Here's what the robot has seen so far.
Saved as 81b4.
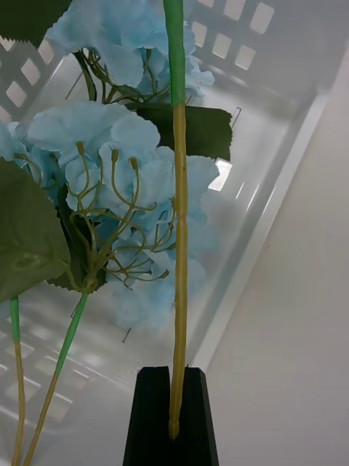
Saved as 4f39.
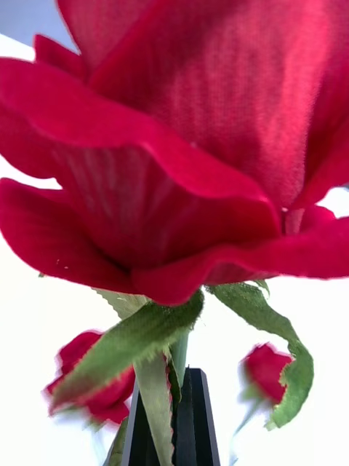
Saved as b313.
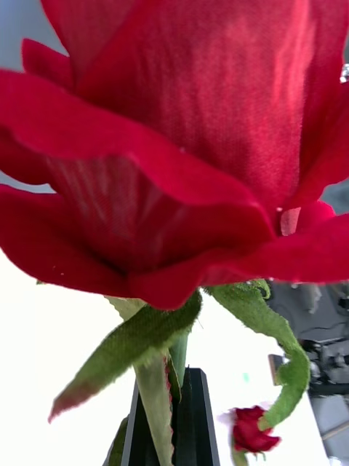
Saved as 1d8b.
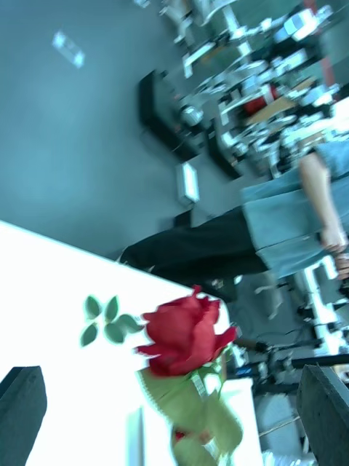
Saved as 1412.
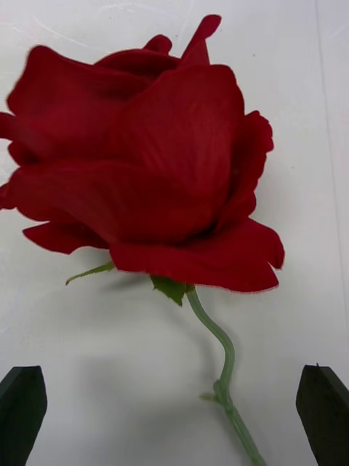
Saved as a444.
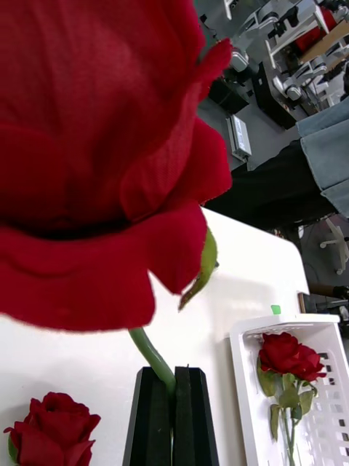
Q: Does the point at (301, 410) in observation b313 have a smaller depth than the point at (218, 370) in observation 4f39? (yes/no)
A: No.
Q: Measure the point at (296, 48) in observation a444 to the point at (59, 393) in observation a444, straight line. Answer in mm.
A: 5845 mm.
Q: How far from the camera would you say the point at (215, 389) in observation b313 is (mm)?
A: 598 mm.
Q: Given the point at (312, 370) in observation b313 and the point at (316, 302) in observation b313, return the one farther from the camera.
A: The point at (316, 302) in observation b313.
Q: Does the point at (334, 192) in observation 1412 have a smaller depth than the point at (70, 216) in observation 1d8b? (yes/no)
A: Yes.
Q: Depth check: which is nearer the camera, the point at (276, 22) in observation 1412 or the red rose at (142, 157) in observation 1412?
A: The red rose at (142, 157) in observation 1412.
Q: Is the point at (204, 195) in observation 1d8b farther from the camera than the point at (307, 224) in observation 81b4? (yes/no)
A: Yes.
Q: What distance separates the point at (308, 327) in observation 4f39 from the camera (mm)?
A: 454 mm.
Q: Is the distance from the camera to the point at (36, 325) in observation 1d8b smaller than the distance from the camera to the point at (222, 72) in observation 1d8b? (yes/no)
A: Yes.
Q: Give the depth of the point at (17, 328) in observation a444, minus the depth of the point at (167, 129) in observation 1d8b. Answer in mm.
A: -2163 mm.
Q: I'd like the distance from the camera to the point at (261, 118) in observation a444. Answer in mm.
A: 3163 mm.
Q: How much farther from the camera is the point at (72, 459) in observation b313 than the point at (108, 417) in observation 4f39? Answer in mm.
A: 112 mm.
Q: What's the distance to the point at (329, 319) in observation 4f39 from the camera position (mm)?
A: 481 mm.
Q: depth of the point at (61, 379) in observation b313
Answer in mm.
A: 391 mm.
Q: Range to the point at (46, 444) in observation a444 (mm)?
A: 246 mm.
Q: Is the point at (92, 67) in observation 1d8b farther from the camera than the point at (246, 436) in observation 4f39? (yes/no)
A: Yes.
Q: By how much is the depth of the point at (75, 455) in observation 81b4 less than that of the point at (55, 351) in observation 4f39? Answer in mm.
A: 47 mm.
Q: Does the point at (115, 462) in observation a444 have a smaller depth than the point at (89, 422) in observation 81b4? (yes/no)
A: No.
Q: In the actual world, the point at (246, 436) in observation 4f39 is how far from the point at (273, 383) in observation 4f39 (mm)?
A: 83 mm.
